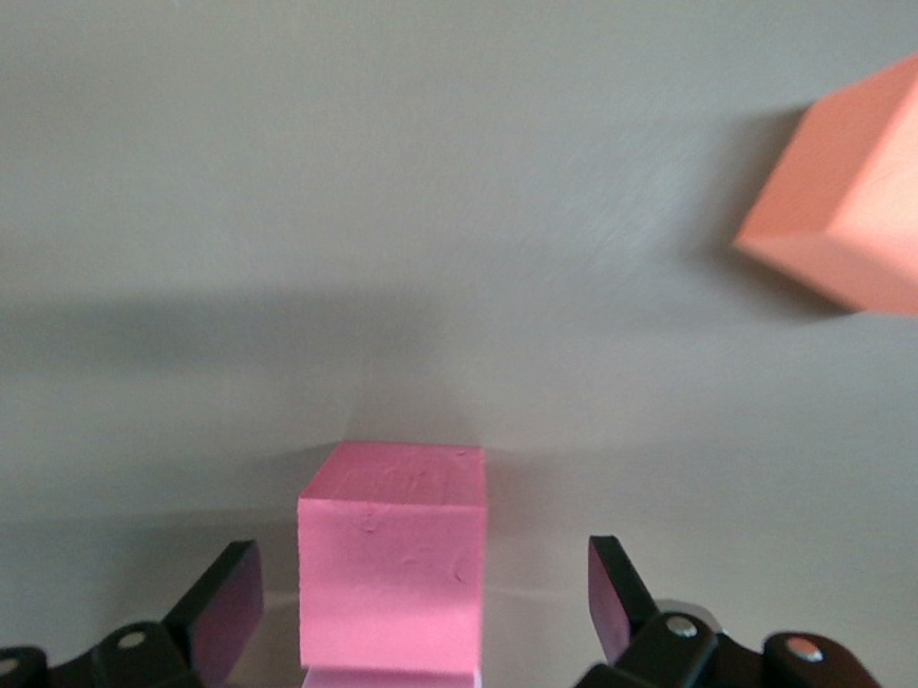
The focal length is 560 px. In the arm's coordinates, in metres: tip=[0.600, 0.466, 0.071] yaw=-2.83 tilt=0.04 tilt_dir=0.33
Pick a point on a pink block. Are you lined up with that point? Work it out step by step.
Pink block: pixel (393, 515)
Where the gripper would land: (427, 542)
Error right in the picture ≈ -0.010 m
Error up in the picture ≈ 0.009 m
Picture right, in the arm's axes = (cos(yaw), sin(yaw)) = (cos(-2.83), sin(-2.83)) = (-0.952, -0.307)
Picture up, in the arm's axes = (-sin(yaw), cos(yaw)) = (0.307, -0.952)
Move = error right × picture right + error up × picture up = -0.010 × (-0.952, -0.307) + 0.009 × (0.307, -0.952) = (0.012, -0.005) m
Target = tip + move = (0.600, 0.466) + (0.012, -0.005) = (0.612, 0.461) m
Distance to move = √(0.012² + (-0.005)²) = 0.013 m
Lined up (within 0.02 m)? 0.013 < 0.02, so yes
